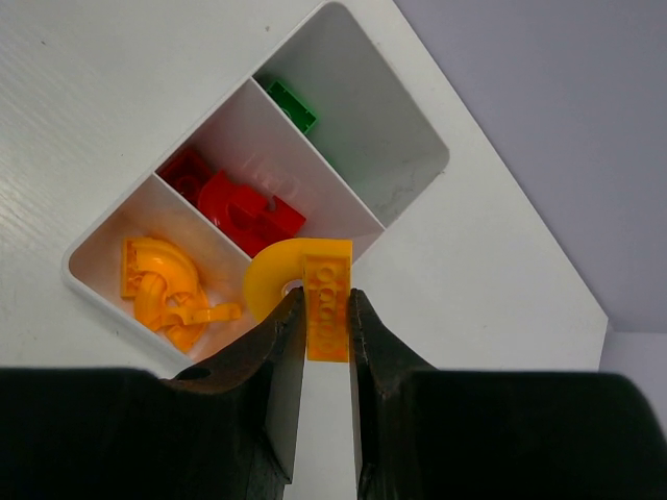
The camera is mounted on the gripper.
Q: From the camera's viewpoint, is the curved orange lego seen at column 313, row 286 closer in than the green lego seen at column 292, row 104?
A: yes
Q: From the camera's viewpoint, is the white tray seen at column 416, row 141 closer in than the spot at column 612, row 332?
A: yes
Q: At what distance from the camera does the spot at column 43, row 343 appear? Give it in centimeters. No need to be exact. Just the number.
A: 21
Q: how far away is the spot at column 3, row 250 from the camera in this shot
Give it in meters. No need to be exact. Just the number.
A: 0.20
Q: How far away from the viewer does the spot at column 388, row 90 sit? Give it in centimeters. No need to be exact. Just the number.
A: 19
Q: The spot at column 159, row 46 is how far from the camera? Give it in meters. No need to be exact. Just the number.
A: 0.26
